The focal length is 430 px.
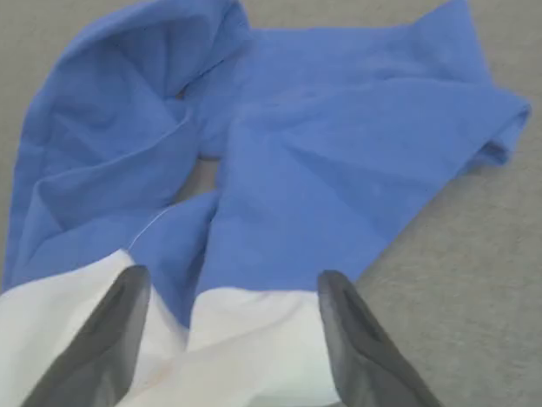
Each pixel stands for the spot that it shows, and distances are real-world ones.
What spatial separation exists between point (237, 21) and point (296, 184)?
0.358ft

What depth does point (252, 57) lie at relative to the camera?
0.26 m

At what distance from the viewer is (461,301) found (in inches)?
7.15

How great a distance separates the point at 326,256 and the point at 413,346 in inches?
1.99

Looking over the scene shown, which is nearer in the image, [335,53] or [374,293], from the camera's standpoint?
[374,293]

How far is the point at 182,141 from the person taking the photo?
0.22m

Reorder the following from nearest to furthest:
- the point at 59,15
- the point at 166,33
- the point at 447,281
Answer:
the point at 447,281, the point at 166,33, the point at 59,15

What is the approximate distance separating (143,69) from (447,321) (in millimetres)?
191

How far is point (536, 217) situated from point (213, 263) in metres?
0.14

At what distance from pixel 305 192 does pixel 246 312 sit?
0.07 metres

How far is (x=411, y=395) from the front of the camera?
0.07 m

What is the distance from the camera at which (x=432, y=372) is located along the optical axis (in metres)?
0.17

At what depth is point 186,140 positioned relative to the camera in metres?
0.22

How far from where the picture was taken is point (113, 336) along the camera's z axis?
0.08 meters

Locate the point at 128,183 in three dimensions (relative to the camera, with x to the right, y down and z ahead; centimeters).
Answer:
(-7.0, -1.0, 20.6)

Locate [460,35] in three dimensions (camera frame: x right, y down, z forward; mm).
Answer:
(92, -82, 229)

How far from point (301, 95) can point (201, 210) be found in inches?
3.33

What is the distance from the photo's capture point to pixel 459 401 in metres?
0.17

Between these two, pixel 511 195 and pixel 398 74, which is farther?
pixel 398 74

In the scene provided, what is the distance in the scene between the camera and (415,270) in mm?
190

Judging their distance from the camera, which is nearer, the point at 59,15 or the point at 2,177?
the point at 2,177

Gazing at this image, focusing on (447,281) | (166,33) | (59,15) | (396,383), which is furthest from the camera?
(59,15)

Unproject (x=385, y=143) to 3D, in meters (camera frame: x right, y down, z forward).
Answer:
(0.051, -0.026, 0.206)
